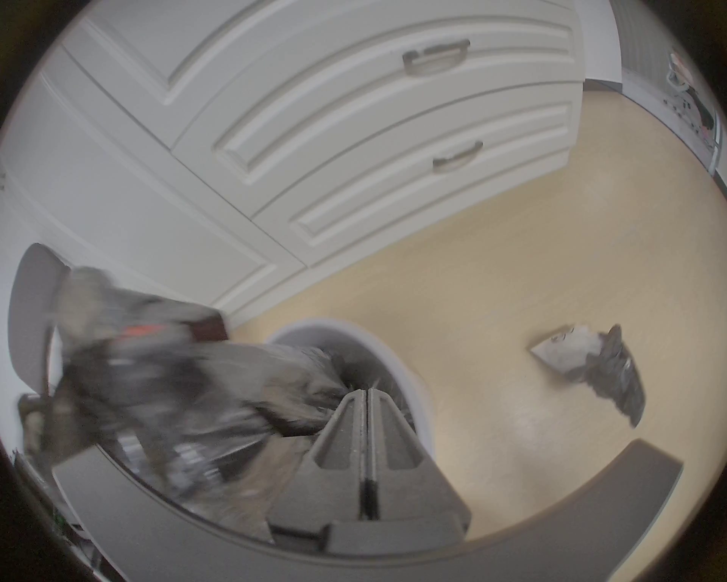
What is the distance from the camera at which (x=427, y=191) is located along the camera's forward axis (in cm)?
37.2

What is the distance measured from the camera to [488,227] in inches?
15.65

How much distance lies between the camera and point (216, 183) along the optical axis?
246 mm

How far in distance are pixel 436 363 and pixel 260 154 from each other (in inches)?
18.09

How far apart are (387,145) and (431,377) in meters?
0.411

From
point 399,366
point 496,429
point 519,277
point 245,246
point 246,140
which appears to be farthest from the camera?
point 245,246

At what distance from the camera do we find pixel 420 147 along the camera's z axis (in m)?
0.285

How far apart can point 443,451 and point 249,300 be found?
0.601 meters

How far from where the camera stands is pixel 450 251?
1.372ft

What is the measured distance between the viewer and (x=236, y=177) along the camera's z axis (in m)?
0.252

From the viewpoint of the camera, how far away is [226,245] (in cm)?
35.5

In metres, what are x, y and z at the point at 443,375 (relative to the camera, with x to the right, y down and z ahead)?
(0.147, 0.150, 0.325)

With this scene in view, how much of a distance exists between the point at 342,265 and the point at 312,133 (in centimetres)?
32.5

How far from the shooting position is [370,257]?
50.8 cm

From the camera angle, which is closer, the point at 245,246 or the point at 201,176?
the point at 201,176

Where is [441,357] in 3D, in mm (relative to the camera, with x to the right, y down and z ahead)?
(146, 121, 340)

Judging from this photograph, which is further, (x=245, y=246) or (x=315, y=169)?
(x=245, y=246)

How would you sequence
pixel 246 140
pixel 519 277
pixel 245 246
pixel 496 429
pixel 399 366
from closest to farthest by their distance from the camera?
pixel 399 366 → pixel 246 140 → pixel 496 429 → pixel 519 277 → pixel 245 246

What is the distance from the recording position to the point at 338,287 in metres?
0.515

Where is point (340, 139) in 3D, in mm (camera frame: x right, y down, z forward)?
(-35, -234, 251)

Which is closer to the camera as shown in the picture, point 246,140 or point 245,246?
point 246,140

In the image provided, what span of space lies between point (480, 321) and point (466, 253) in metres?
0.156

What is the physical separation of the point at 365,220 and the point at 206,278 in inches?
16.37
